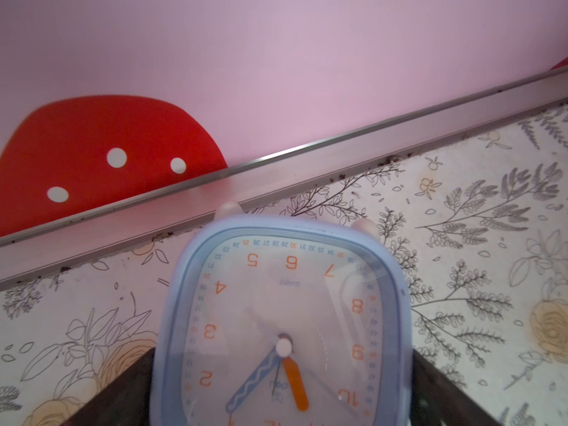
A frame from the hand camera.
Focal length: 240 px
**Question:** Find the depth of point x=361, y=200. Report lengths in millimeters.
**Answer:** 151 mm

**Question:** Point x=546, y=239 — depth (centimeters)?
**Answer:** 14.3 cm

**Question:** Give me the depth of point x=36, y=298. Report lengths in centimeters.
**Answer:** 13.1 cm

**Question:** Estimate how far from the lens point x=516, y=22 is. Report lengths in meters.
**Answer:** 0.147 m

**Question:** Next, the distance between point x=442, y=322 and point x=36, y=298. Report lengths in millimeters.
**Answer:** 223 mm

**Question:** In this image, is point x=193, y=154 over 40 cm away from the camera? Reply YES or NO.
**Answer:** NO

